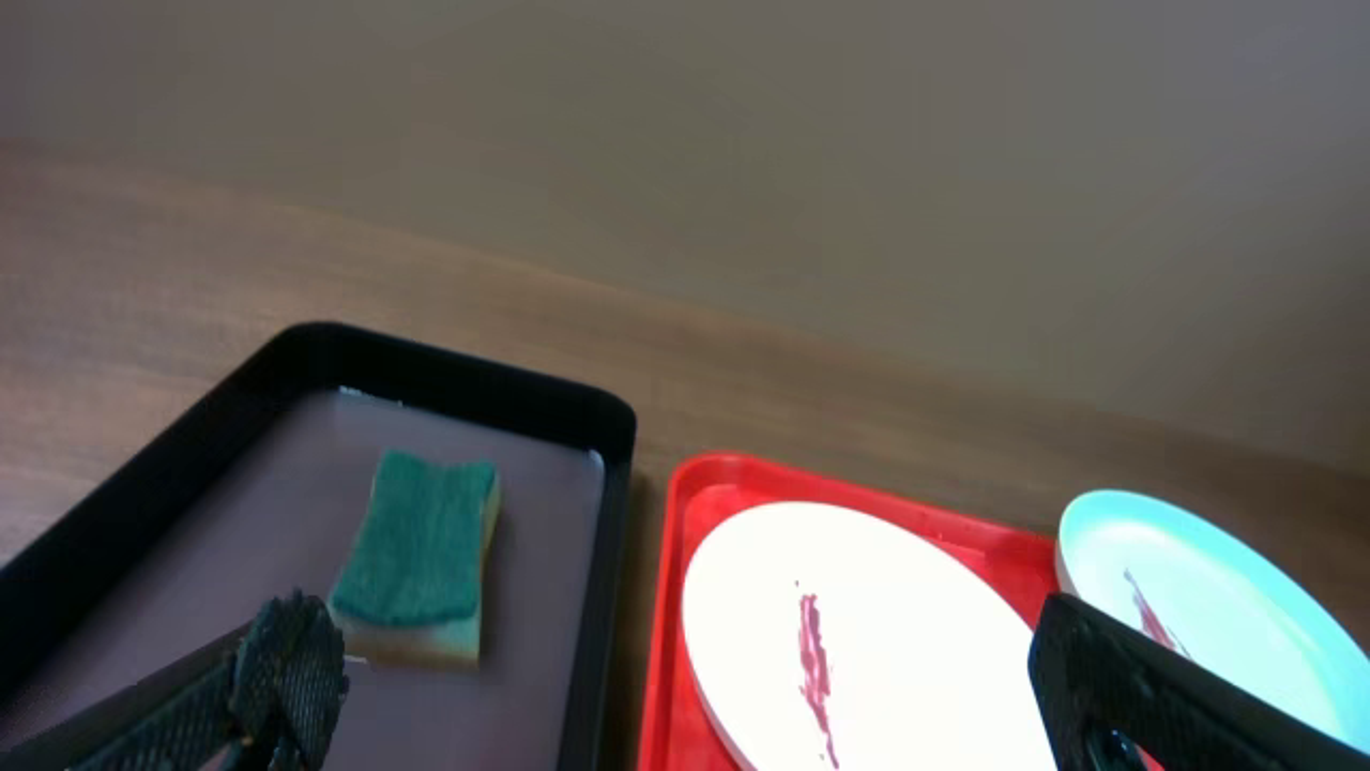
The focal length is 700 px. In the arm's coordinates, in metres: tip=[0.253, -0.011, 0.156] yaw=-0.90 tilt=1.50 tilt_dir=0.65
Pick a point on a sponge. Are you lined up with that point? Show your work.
Sponge: pixel (420, 560)
Going straight down, the gripper lands: below the picture
Gap right in the picture: about -0.065 m
Gap up in the picture: about 0.132 m
Picture right, in the arm's axes = (cos(yaw), sin(yaw)) = (cos(-0.90), sin(-0.90)) = (0.622, -0.783)
Picture up, in the arm's axes = (-sin(yaw), cos(yaw)) = (0.783, 0.622)
Move = gap right * picture right + gap up * picture up = -0.065 * (0.622, -0.783) + 0.132 * (0.783, 0.622) = (0.063, 0.133) m
Goal = tip + move = (0.253, -0.011) + (0.063, 0.133) = (0.316, 0.122) m
Length of the move = sqrt(0.063^2 + 0.133^2) = 0.147 m
Lined up (within 0.02 m)? 0.147 >= 0.02, so no
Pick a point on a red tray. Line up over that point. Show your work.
Red tray: pixel (666, 622)
Going straight down, the gripper lands: below the picture
Gap right in the picture: about 0.038 m
Gap up in the picture: about 0.142 m
Picture right, in the arm's axes = (cos(yaw), sin(yaw)) = (cos(-0.90), sin(-0.90)) = (0.622, -0.783)
Picture up, in the arm's axes = (-sin(yaw), cos(yaw)) = (0.783, 0.622)
Move = gap right * picture right + gap up * picture up = 0.038 * (0.622, -0.783) + 0.142 * (0.783, 0.622) = (0.135, 0.059) m
Goal = tip + move = (0.253, -0.011) + (0.135, 0.059) = (0.388, 0.048) m
Length of the move = sqrt(0.135^2 + 0.059^2) = 0.147 m
Lined up before moving (within 0.02 m)? 0.147 >= 0.02, so no
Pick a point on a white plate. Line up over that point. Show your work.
White plate: pixel (900, 641)
Going straight down, the gripper lands: below the picture
Gap right in the picture: about 0.158 m
Gap up in the picture: about 0.166 m
Picture right, in the arm's axes = (cos(yaw), sin(yaw)) = (cos(-0.90), sin(-0.90)) = (0.622, -0.783)
Picture up, in the arm's axes = (-sin(yaw), cos(yaw)) = (0.783, 0.622)
Move = gap right * picture right + gap up * picture up = 0.158 * (0.622, -0.783) + 0.166 * (0.783, 0.622) = (0.228, -0.020) m
Goal = tip + move = (0.253, -0.011) + (0.228, -0.020) = (0.481, -0.031) m
Length of the move = sqrt(0.228^2 + (-0.020)^2) = 0.229 m
Lined up before moving (within 0.02 m)? 0.229 >= 0.02, so no
